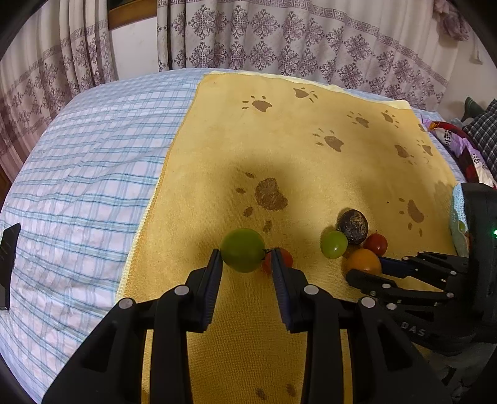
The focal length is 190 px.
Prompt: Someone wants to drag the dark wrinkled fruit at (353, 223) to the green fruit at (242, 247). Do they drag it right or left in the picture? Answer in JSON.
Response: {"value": "left"}

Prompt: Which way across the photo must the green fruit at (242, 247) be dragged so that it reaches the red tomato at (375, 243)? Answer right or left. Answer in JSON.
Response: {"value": "right"}

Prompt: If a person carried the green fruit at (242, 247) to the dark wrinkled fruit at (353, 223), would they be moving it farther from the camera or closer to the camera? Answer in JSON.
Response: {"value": "farther"}

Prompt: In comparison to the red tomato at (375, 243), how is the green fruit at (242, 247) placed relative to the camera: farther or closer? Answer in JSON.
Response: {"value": "closer"}

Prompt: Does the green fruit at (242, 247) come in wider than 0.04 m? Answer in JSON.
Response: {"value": false}

